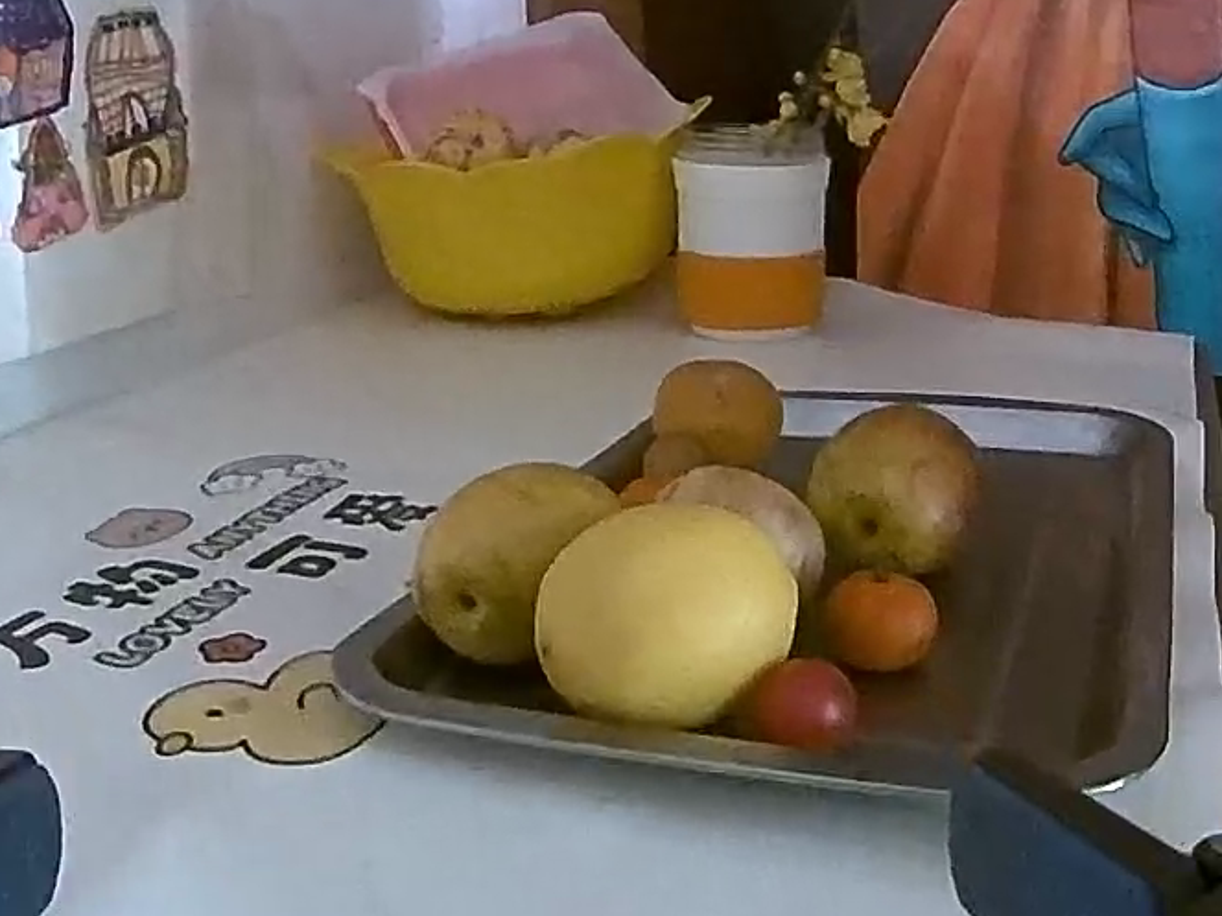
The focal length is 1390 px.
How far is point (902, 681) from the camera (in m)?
0.35
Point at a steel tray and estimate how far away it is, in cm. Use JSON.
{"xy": [1057, 596], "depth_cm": 38.7}
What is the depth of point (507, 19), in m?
0.88
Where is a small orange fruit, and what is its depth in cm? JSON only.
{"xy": [881, 622], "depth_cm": 34.2}
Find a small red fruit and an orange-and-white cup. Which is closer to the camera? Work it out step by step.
Small red fruit: pixel (800, 704), depth ≈ 29.9 cm
Orange-and-white cup: pixel (749, 264), depth ≈ 69.8 cm
Compare the depths: 29.9 < 69.8
Closer: small red fruit
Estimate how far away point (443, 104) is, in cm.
74.4
